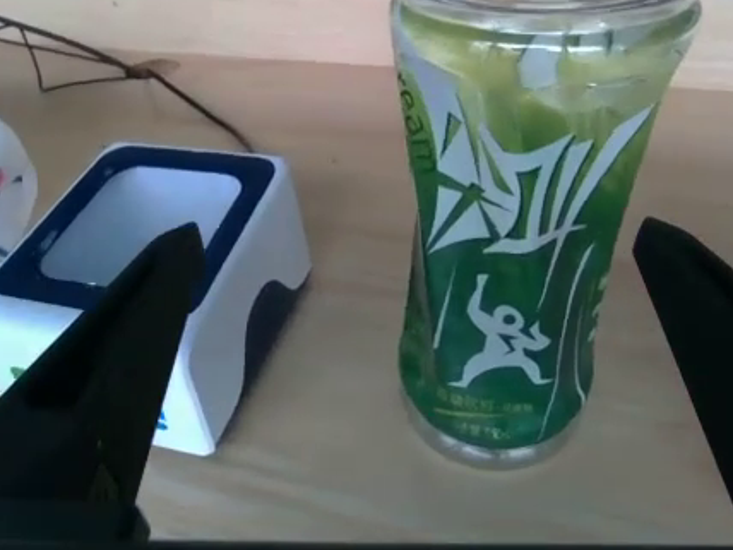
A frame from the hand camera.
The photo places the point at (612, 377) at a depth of 235mm.
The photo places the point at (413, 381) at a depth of 199mm.
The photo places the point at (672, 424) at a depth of 218mm.
